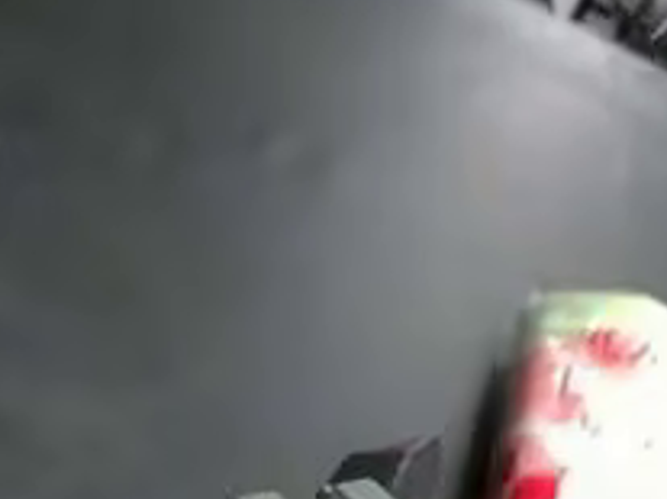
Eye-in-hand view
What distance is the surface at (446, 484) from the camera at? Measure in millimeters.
266 mm from the camera.

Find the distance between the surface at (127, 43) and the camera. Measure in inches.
Estimated at 14.8 in.

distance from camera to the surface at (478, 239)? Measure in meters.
About 0.366 m from the camera.

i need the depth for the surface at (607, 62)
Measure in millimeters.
I'd estimate 563 mm.

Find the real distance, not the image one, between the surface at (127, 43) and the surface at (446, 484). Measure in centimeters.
Roughly 19.2 cm.

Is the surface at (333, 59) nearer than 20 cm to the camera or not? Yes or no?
No

